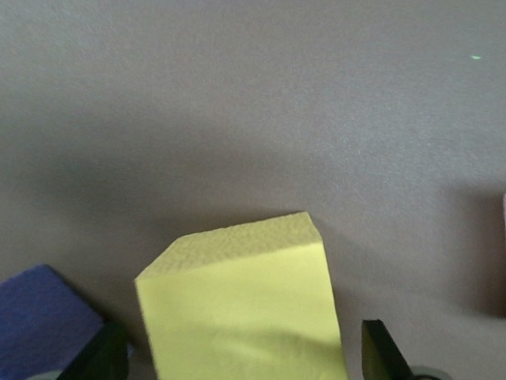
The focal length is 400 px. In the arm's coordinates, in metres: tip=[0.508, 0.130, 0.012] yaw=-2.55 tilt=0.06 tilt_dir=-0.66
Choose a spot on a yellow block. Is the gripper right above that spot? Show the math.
Yellow block: pixel (243, 333)
Going straight down, the gripper lands at: (245, 326)
Offset right in the image ≈ 0.003 m
Offset up in the image ≈ 0.019 m
Image right, in the arm's axes = (cos(yaw), sin(yaw)) = (cos(-2.55), sin(-2.55)) = (-0.830, -0.558)
Image up, in the arm's axes = (-sin(yaw), cos(yaw)) = (0.558, -0.830)
Move = offset right × image right + offset up × image up = 0.003 × (-0.830, -0.558) + 0.019 × (0.558, -0.830) = (0.008, -0.017) m
New position = tip + move = (0.508, 0.130) + (0.008, -0.017) = (0.516, 0.113) m
Distance to move = √(0.008² + (-0.017)²) = 0.019 m
Lined up (within 0.02 m)? 0.019 < 0.02, so yes
